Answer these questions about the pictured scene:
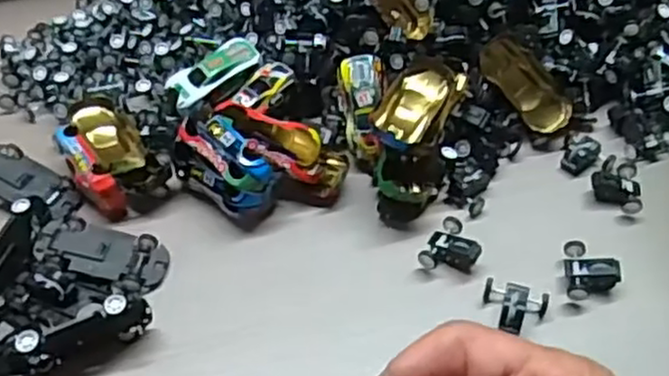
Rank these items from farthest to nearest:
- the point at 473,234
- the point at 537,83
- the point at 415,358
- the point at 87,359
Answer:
1. the point at 537,83
2. the point at 473,234
3. the point at 87,359
4. the point at 415,358

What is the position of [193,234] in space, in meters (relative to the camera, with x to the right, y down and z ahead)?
(-0.076, 0.025, 0.387)

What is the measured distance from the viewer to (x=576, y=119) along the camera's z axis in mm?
453

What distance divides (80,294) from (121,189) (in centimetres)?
6.0

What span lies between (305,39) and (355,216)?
0.12 meters

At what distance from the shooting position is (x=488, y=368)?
0.770 feet

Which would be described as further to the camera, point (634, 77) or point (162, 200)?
point (634, 77)

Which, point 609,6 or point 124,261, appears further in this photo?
point 609,6

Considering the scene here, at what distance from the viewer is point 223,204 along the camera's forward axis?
1.277 feet

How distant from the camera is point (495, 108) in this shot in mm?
433

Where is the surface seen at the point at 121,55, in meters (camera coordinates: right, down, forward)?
(-0.139, -0.086, 0.467)

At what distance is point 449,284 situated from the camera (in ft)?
1.21

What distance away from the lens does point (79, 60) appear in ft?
1.52

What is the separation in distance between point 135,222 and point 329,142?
0.12m

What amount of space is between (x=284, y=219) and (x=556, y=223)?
0.494ft

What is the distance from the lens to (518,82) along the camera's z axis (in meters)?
0.44

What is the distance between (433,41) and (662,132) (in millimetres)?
149

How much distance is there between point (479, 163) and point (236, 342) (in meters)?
0.17

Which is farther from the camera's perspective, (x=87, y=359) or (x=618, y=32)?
(x=618, y=32)

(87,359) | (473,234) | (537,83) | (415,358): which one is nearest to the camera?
(415,358)

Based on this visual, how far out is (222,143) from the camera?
38.2 centimetres

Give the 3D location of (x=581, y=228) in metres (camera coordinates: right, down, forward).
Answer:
(0.137, 0.022, 0.399)

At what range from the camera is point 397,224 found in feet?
1.29
